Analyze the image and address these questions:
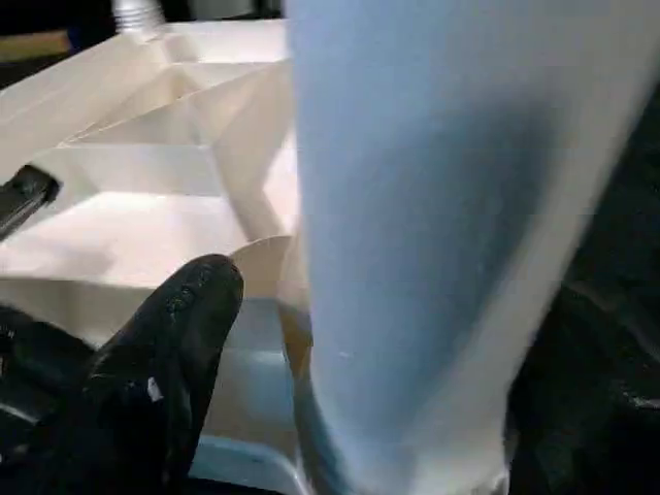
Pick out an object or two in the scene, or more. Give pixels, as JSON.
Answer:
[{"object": "tube", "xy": [411, 258]}]

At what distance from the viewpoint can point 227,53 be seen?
1.383 ft
